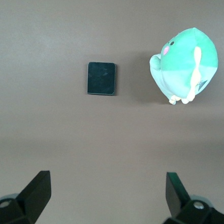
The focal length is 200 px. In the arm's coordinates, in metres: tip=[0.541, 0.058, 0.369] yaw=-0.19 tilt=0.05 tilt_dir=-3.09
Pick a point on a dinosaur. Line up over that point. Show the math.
Dinosaur: at (185, 66)
Going straight down, the gripper lands at: (124, 110)
Offset right in the picture ≈ 0.113 m
Offset up in the picture ≈ 0.101 m
Picture right, in the arm's axes = (cos(yaw), sin(yaw)) = (cos(-0.19), sin(-0.19)) = (0.982, -0.189)
Picture up, in the arm's axes = (-sin(yaw), cos(yaw)) = (0.189, 0.982)
Move = offset right * picture right + offset up * picture up = 0.113 * (0.982, -0.189) + 0.101 * (0.189, 0.982) = (0.130, 0.078) m
New position = tip + move = (0.541, 0.058) + (0.130, 0.078) = (0.671, 0.136) m
Length of the move = sqrt(0.130^2 + 0.078^2) = 0.152 m
Lined up before the move (within 0.02 m)? 0.152 >= 0.02, so no
